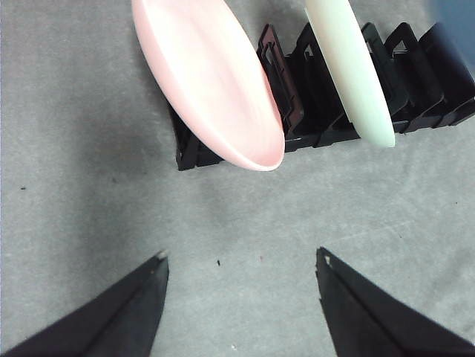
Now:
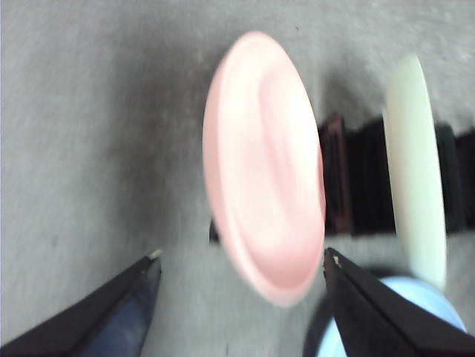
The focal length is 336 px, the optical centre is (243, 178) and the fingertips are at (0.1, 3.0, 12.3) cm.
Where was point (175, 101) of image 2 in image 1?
[118, 54]
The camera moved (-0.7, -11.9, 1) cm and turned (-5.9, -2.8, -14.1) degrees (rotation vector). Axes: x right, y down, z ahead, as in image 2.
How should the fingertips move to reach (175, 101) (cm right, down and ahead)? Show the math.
Same point in image 1: (118, 54)
Lens distortion: small
With the camera's turn undone = (118, 54) rotated by (5.9, 2.8, 14.1) degrees = (170, -11)
Parallax in y = -11 − 101 = -112 px
Pixels from centre = -11 − 178 = -189 px
Depth = (focal length × move down − pixels from centre × move ahead) / parallax = (336 × (-11.9) − (-189) × 1) / (-112) = (-3998.4 − (-189)) / (-112) = -3809.4 / (-112) = 34.0 cm
Right of the camera = (x − centre x) × depth / focal length = (175 − 243) × 34.0 / 336 = -6.9 cm
Down from the camera = (y − centre y) × depth / focal length = (101 − 178) × 34.0 / 336 = -7.8 cm
Offset = (right, down, depth) − fingertips = (-6.9, -7.8, 34.0) − (0.1, 3.0, 12.3) = (-7.0, -10.8, 21.7) cm
Between the fingers? no
